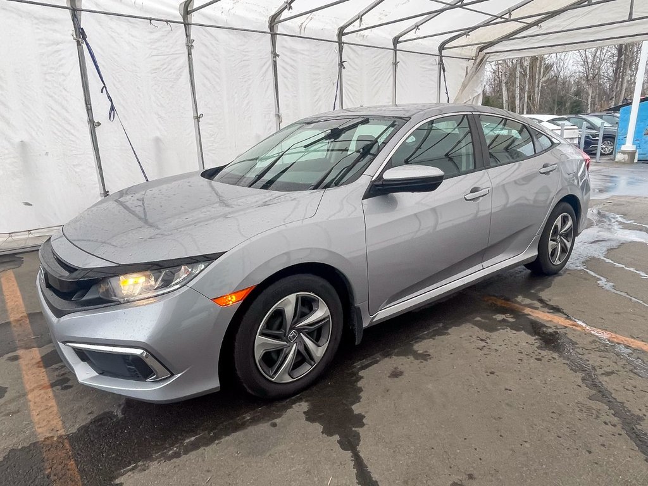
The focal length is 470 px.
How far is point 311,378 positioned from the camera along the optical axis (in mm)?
2578

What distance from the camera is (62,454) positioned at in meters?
2.15

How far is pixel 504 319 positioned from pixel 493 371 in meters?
0.78

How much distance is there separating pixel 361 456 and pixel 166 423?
100cm

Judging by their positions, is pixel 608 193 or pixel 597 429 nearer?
pixel 597 429

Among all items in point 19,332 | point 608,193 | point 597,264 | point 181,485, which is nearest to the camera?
point 181,485

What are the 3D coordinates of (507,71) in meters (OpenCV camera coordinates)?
(15.40, -14.39, 39.25)

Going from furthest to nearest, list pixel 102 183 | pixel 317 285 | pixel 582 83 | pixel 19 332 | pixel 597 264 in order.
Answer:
pixel 582 83
pixel 102 183
pixel 597 264
pixel 19 332
pixel 317 285

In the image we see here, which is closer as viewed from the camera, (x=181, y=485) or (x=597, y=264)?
(x=181, y=485)

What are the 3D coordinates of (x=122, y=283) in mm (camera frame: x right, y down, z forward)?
(-891, 180, 2072)

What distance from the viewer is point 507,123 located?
150 inches

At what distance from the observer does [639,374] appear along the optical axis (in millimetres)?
2686

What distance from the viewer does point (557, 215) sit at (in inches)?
156

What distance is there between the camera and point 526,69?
37281 mm

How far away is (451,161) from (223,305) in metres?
1.93

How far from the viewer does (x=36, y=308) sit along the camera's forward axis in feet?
12.7

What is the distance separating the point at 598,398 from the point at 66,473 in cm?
261

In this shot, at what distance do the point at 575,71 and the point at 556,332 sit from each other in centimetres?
4797

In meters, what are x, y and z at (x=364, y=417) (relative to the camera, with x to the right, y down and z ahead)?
(0.21, 0.88, 2.36)

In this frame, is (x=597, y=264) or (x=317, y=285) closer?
(x=317, y=285)

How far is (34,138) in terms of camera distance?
566 cm

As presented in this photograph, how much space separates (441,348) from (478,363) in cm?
26

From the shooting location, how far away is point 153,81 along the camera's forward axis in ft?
21.0
